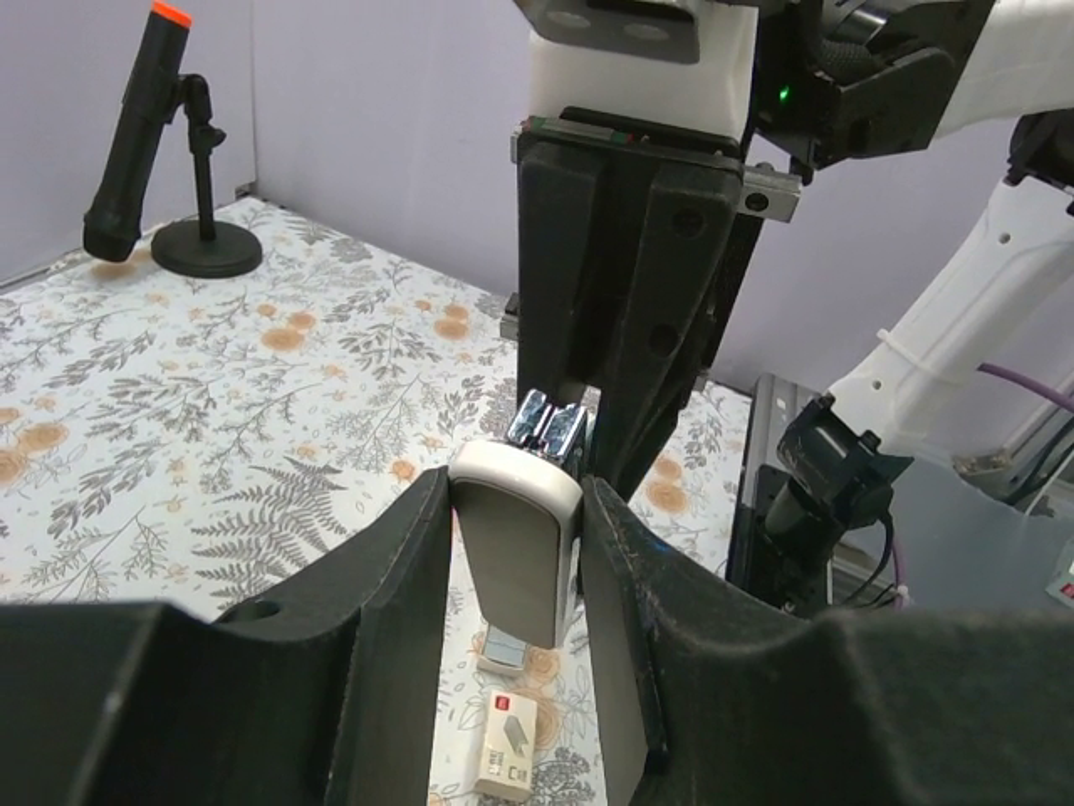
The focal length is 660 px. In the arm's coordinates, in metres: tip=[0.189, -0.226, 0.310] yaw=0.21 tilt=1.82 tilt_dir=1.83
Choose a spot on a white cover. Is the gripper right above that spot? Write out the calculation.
White cover: pixel (517, 563)
Spot straight below the gripper: (517, 488)
Error right in the image ≈ 0.003 m
Error up in the image ≈ -0.012 m
Image right, in the arm's axes = (cos(yaw), sin(yaw)) = (cos(0.21), sin(0.21)) = (0.978, 0.208)
Image up, in the arm's axes = (-sin(yaw), cos(yaw)) = (-0.208, 0.978)
Move = error right * image right + error up * image up = 0.003 * (0.978, 0.208) + (-0.012) * (-0.208, 0.978) = (0.005, -0.011) m
Goal = tip + move = (0.189, -0.226) + (0.005, -0.011) = (0.194, -0.237) m
Length of the move = sqrt(0.005^2 + (-0.011)^2) = 0.012 m
Lined up (within 0.02 m)? 0.012 < 0.02, so yes
